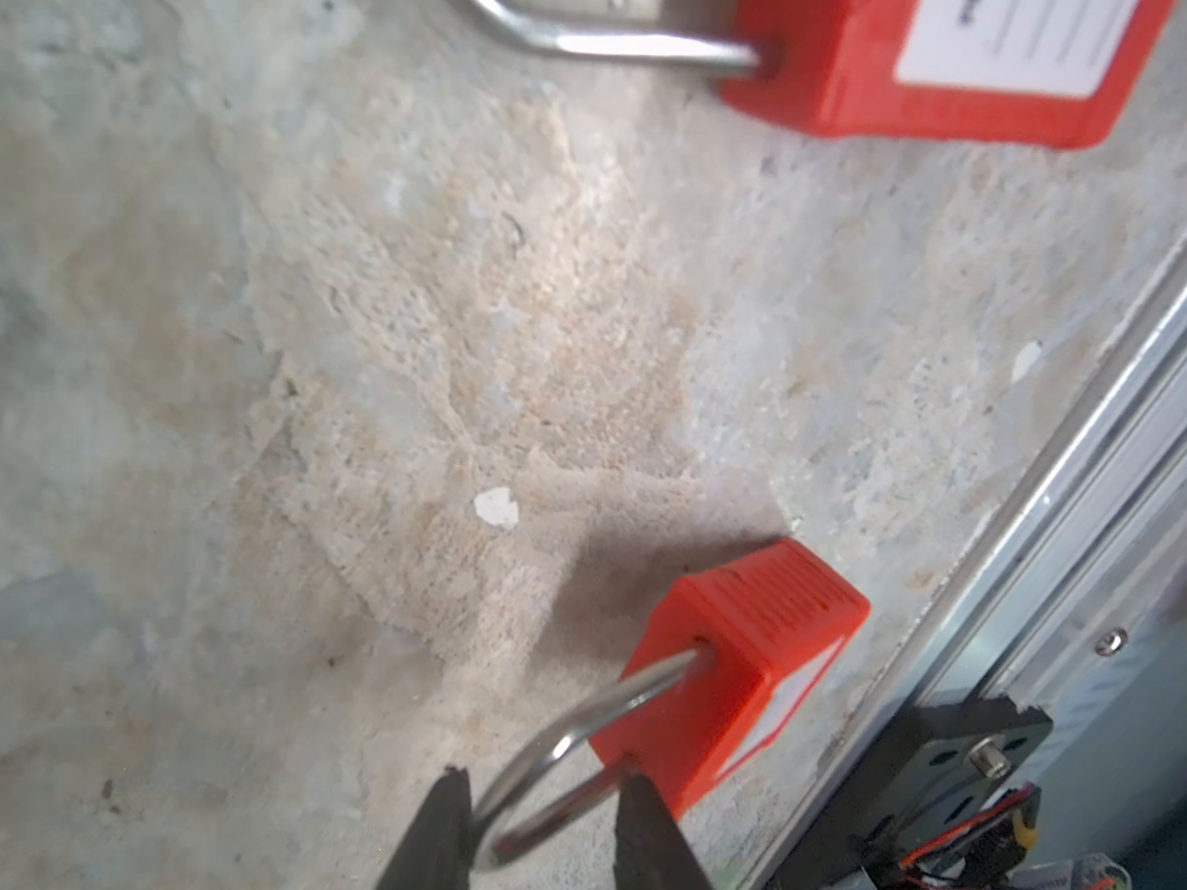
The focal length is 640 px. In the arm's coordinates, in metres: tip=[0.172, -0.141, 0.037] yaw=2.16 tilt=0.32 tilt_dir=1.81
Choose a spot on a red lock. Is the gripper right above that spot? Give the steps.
Red lock: at (746, 653)
Going straight down, the gripper lands at: (484, 628)
Gap right in the picture ≈ 0.033 m
Gap up in the picture ≈ 0.017 m (as if seen from straight overhead; perspective puts the point's pixel below the landing spot)
Picture right, in the arm's axes = (cos(yaw), sin(yaw)) = (cos(2.16), sin(2.16)) = (-0.556, 0.831)
Picture up, in the arm's axes = (-sin(yaw), cos(yaw)) = (-0.831, -0.556)
Move = gap right × picture right + gap up × picture up = 0.033 × (-0.556, 0.831) + 0.017 × (-0.831, -0.556) = (-0.032, 0.018) m
Goal = tip + move = (0.172, -0.141) + (-0.032, 0.018) = (0.140, -0.123) m
Distance to move = √((-0.032)² + 0.018²) = 0.037 m
Lined up (within 0.02 m)? 0.037 ≥ 0.02, so no
